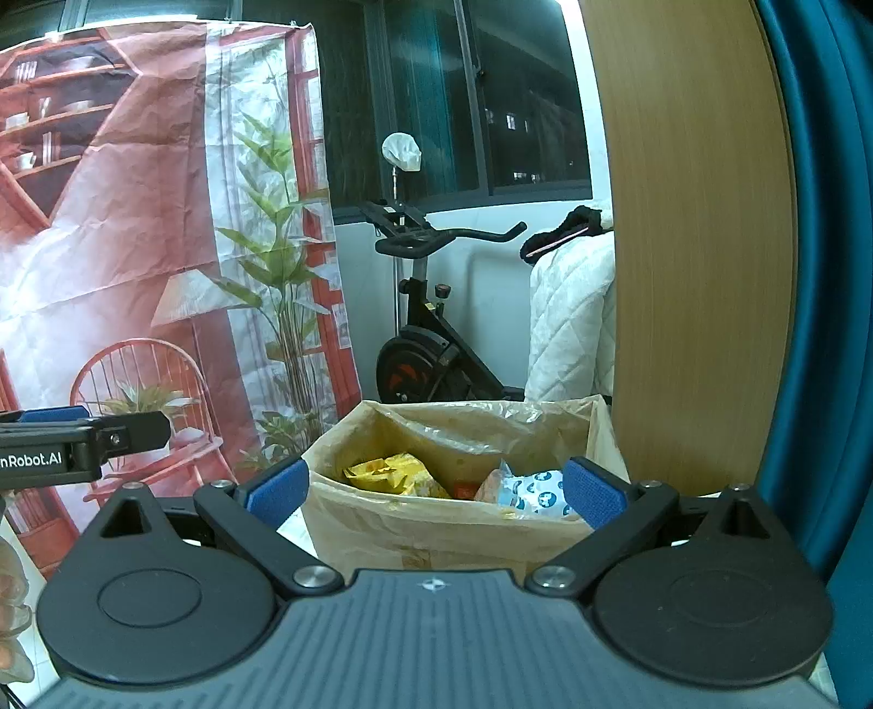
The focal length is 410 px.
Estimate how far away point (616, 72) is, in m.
0.477
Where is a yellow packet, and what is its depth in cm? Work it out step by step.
Position in the image: (390, 475)
Opposite edges: (343, 469), (432, 476)
Size in pixels = sqrt((432 - 343)^2 + (476 - 469)^2) = 89 px
True size: about 10.0 cm
Distance = focal length * true size / size in pixels = 410 * 10.0 / 89 = 46.1 cm
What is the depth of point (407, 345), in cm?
147.4
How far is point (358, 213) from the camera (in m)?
1.633
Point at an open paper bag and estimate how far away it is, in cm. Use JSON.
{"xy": [437, 524], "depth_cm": 30.5}
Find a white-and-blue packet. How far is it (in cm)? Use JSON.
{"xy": [532, 491], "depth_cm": 34.4}
